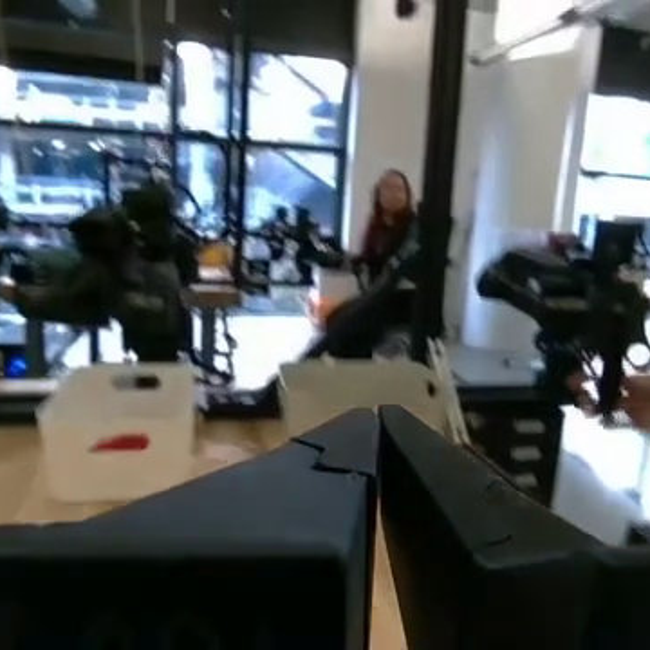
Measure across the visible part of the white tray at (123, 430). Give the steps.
True size ~ 13.5 cm
Opposite edges: (40, 432), (195, 432)
Apparent size = 195 - 40 = 155 px
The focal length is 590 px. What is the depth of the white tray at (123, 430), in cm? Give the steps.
Distance = focal length * true size / apparent size = 590 * 13.5 / 155 = 51.4 cm
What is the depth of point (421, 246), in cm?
79.5
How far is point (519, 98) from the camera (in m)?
4.235
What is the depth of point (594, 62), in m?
4.125
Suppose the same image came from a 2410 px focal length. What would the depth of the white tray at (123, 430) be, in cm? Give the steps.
Distance = focal length * true size / apparent size = 2410 * 13.5 / 155 = 209.9 cm
